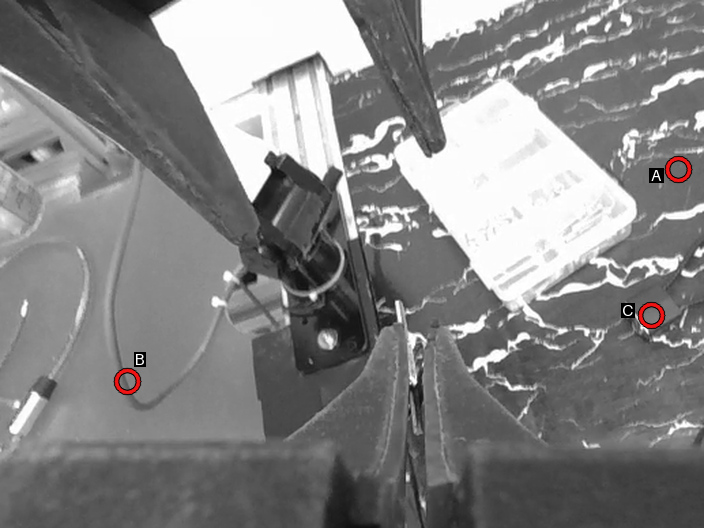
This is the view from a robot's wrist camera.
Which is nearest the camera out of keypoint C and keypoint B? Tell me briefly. Looks like keypoint C.
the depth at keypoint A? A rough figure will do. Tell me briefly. Maybe 493 mm.
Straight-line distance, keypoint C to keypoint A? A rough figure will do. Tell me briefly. Estimated: 155 mm.
